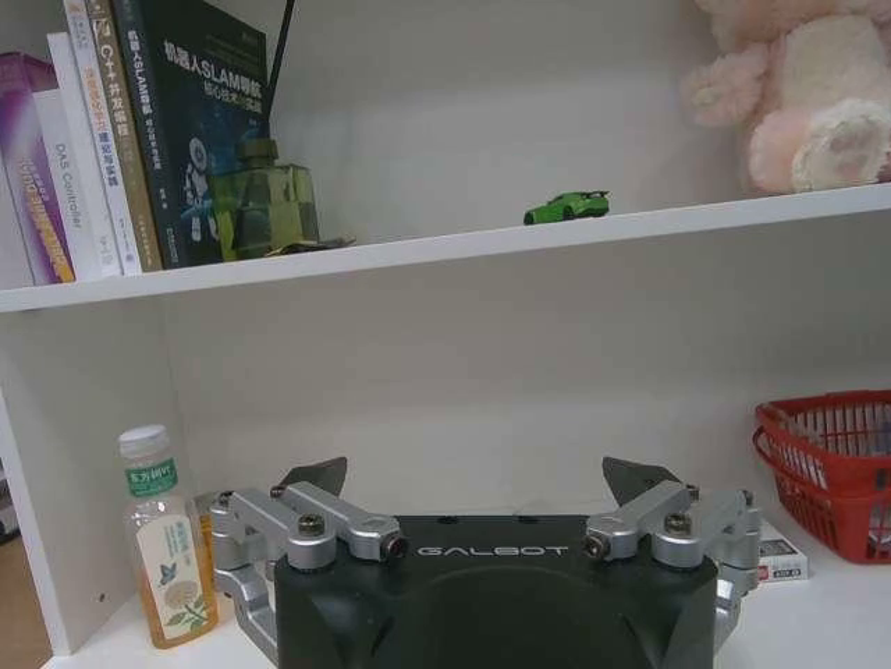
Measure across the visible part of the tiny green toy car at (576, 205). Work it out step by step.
Physical span ≈ 7.7 cm
Edge pixels: (525, 212), (609, 201)
Apparent span = √((609 - 525)² + (212 - 201)²) = 85 px
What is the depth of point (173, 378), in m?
0.71
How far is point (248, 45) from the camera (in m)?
0.60
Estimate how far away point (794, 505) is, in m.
0.58
